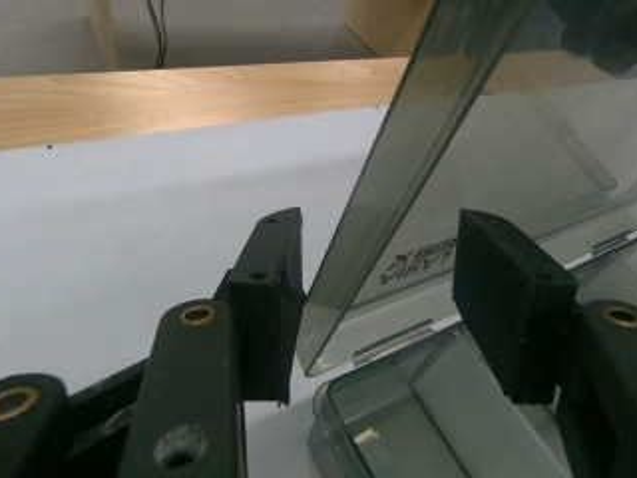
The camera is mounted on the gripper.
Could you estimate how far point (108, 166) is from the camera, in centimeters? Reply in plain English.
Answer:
The z-distance from the camera to point (108, 166) is 21.6cm.
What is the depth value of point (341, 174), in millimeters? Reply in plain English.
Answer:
Point (341, 174) lies at roughly 248mm from the camera.
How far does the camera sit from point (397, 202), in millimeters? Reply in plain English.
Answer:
Along the camera's viewing axis, point (397, 202) is 87mm out.
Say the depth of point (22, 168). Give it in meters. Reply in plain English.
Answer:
The camera sees point (22, 168) at a depth of 0.205m.
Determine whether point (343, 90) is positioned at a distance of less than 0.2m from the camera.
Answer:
Nope.
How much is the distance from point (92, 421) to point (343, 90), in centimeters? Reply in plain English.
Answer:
The 3D distance between point (92, 421) and point (343, 90) comes to 33.3cm.
